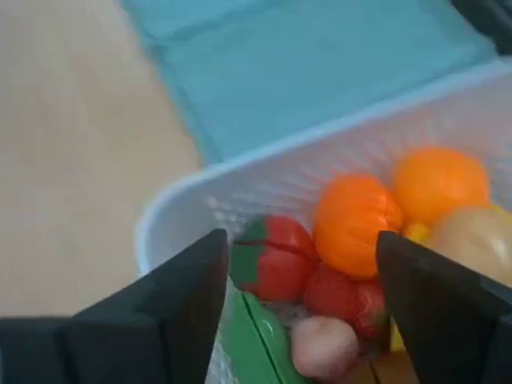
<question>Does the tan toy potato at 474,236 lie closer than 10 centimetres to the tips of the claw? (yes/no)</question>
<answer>Yes</answer>
